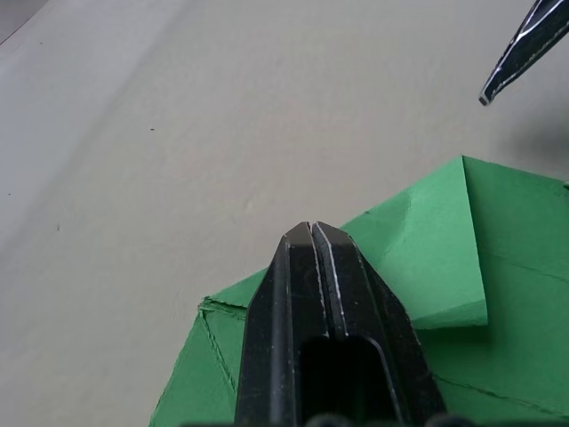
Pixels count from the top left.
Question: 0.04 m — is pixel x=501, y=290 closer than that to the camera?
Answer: no

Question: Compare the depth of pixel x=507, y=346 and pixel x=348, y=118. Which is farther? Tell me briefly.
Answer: Farther: pixel x=348, y=118

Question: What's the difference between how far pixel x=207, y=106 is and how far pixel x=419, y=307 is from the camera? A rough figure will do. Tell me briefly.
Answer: Around 0.05 m deeper.

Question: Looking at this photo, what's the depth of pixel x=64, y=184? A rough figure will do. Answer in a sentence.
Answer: That's 0.12 m.

